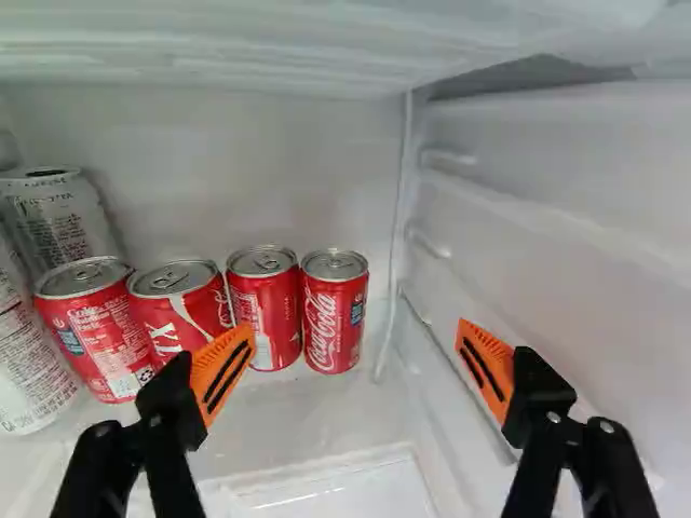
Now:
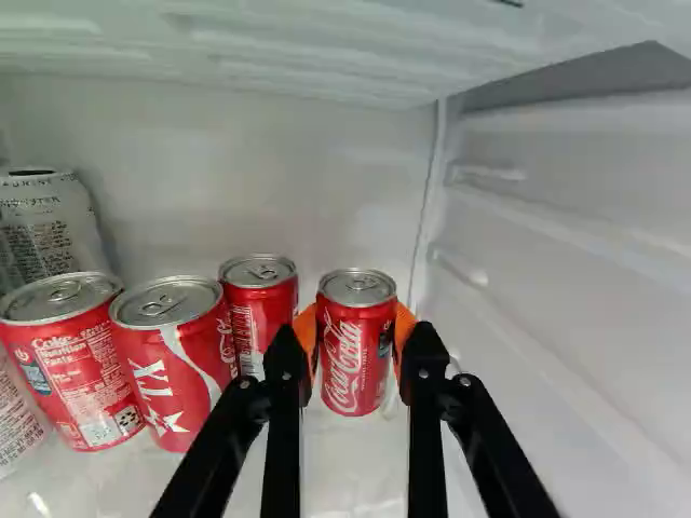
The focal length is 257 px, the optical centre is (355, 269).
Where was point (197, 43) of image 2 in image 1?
[181, 64]
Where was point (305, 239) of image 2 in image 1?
[291, 222]
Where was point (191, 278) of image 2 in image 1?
[193, 259]
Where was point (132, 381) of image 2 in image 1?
[148, 342]
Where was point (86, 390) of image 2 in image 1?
[112, 350]
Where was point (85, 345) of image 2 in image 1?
[109, 314]
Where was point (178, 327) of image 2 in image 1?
[184, 296]
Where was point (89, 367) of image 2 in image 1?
[112, 332]
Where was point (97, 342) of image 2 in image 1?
[118, 312]
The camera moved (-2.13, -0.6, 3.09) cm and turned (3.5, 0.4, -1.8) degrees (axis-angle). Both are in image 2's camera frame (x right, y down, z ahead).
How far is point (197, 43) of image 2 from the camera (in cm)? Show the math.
In image 1: (181, 64)
Lens distortion: too large to triangulate
Depth: about 10.7 cm
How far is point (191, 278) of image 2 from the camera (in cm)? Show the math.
In image 1: (193, 259)
Lens distortion: small
With the camera's turn undone = (193, 259) rotated by (-3.5, -0.4, 1.8) degrees = (191, 270)
Shift in y = 270 - 278 = -8 px, too small to triangulate
Depth: about 16.9 cm
